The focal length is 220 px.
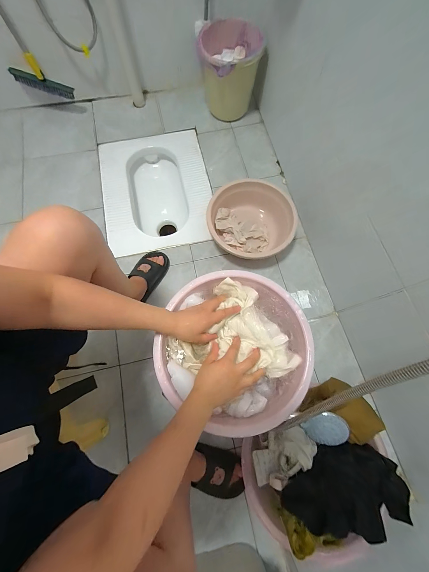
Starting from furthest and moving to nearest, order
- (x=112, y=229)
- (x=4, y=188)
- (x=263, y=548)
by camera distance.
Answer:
(x=4, y=188), (x=112, y=229), (x=263, y=548)

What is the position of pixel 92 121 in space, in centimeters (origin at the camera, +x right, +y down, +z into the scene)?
(-56.9, -76.8, 102.9)

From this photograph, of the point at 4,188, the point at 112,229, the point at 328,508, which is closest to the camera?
the point at 328,508

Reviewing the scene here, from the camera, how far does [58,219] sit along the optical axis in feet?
1.07

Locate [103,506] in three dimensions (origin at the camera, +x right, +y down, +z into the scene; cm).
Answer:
(-12.3, 24.4, 24.9)

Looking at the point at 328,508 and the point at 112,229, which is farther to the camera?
the point at 112,229

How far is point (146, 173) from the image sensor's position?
1078mm

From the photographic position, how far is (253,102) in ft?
3.40

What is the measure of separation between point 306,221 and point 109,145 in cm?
95.1

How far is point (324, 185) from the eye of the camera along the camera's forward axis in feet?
2.96

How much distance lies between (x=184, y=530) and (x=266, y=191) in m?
0.90

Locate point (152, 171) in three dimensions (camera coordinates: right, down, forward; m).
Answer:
(-0.301, -0.554, 1.072)

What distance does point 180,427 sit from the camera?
1.090 feet

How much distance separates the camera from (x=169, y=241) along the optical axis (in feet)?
2.80

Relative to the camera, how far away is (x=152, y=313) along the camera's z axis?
400 mm

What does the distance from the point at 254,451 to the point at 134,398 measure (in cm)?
38.2

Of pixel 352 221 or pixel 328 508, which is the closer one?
pixel 328 508

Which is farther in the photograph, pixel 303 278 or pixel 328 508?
pixel 303 278

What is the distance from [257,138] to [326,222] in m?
0.48

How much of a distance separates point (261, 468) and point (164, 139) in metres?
1.27

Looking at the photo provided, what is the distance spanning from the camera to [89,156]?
3.159 ft

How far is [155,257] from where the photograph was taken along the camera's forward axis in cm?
79.6

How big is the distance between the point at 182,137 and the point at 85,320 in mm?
1029
